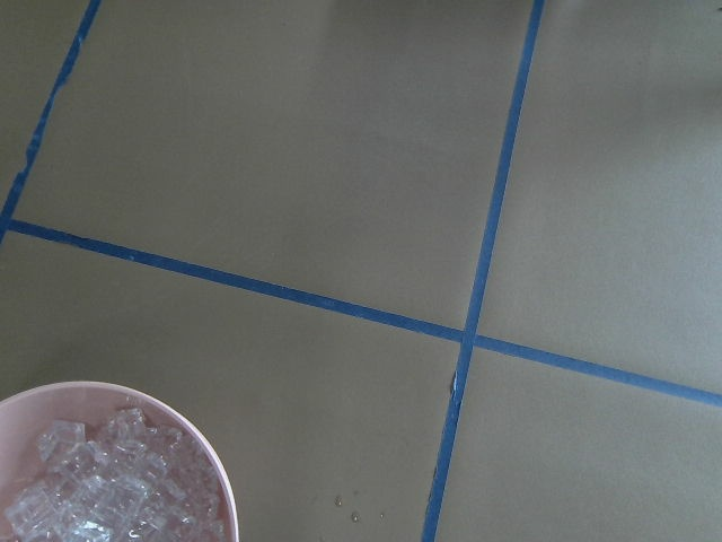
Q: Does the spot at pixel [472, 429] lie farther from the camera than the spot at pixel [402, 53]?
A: No.
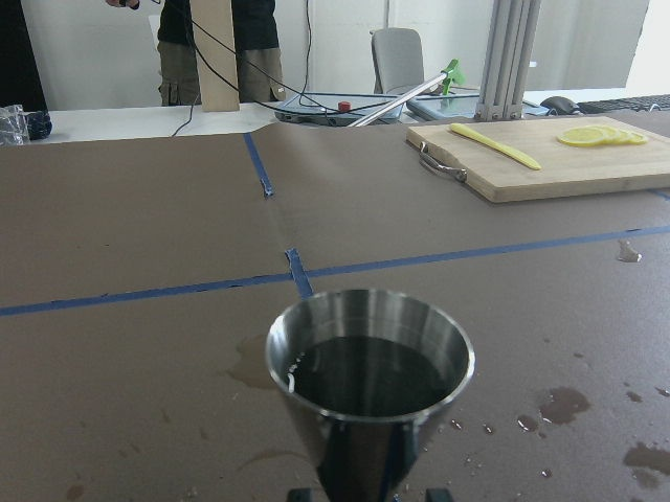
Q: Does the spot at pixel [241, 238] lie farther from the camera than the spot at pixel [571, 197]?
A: No.
